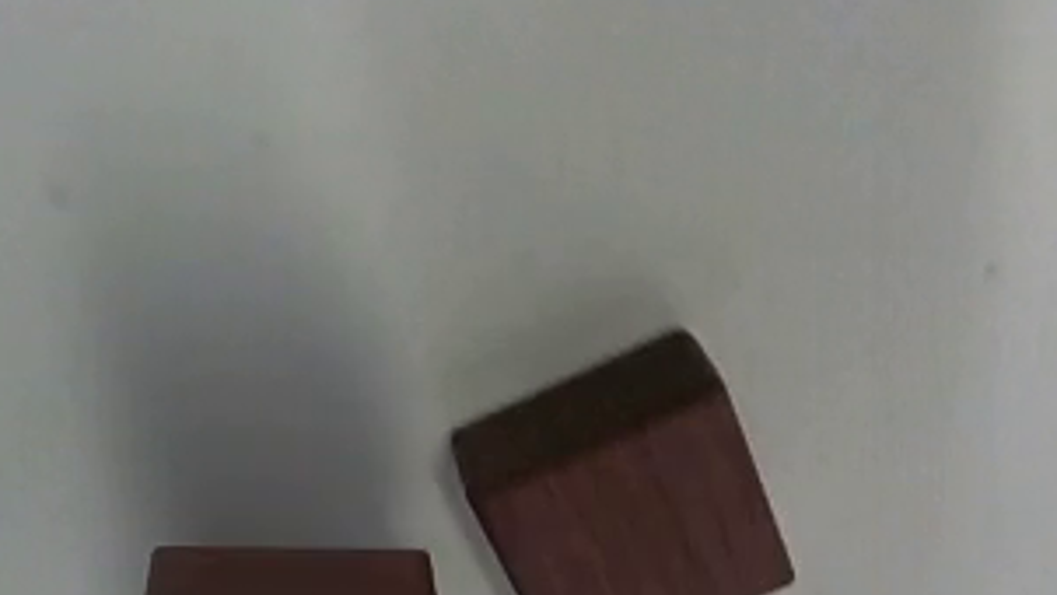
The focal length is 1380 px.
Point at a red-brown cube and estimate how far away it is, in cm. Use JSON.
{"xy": [617, 498], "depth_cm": 15.0}
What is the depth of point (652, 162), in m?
0.14
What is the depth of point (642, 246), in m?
0.15
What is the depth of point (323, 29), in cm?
13.2
